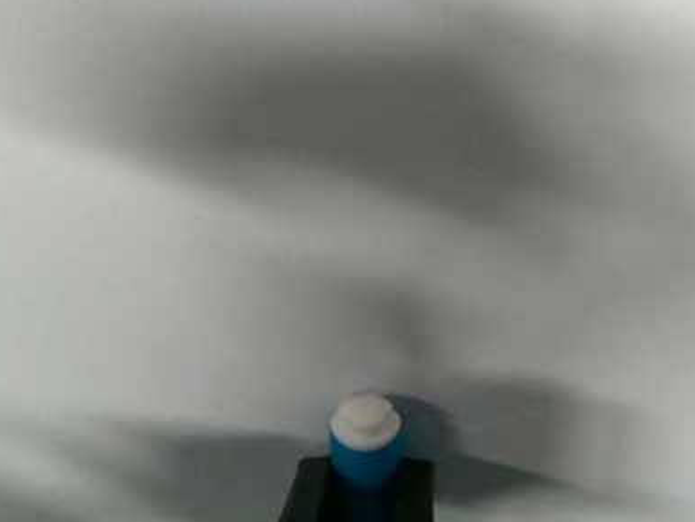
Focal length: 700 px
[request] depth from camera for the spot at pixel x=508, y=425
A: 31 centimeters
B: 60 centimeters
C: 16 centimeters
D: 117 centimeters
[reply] C
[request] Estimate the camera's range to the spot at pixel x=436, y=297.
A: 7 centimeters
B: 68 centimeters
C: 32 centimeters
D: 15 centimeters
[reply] D
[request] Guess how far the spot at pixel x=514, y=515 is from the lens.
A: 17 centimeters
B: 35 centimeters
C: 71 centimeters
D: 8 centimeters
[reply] A
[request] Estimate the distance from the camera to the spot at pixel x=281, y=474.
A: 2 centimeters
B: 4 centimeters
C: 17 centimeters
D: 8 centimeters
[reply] C
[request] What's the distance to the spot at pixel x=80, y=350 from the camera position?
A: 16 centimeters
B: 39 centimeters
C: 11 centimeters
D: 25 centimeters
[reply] A
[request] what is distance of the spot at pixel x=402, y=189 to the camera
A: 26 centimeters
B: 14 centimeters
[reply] B
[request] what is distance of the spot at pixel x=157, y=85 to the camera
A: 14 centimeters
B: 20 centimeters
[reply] A
